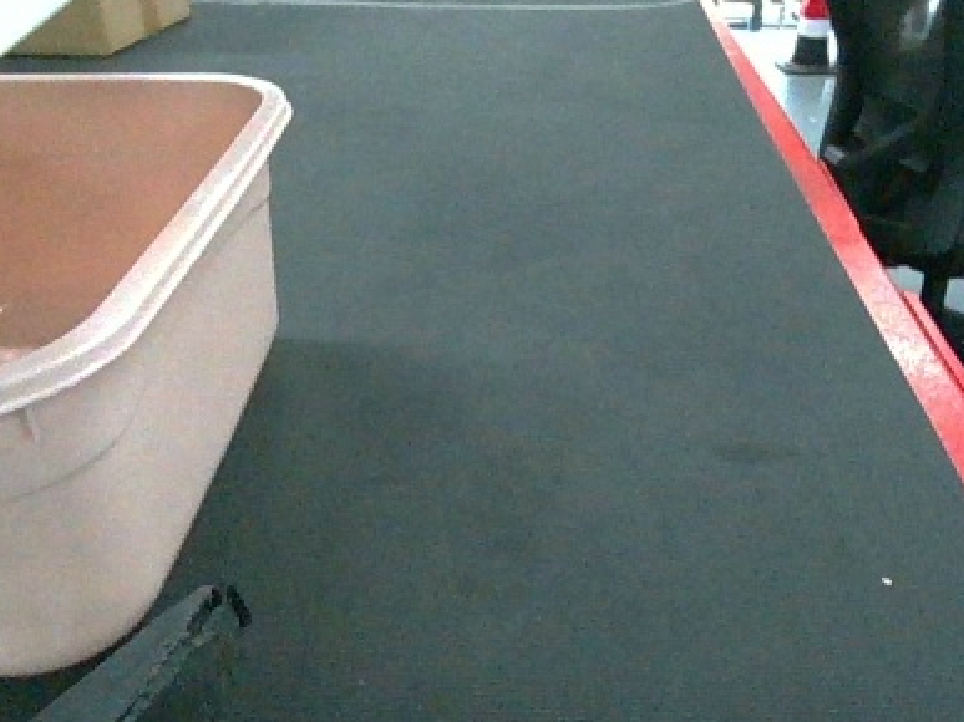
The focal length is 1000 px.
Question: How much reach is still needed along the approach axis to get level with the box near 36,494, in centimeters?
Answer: 17.0

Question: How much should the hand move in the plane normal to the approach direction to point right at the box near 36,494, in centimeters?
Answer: 16.9 to the left, then 11.1 down

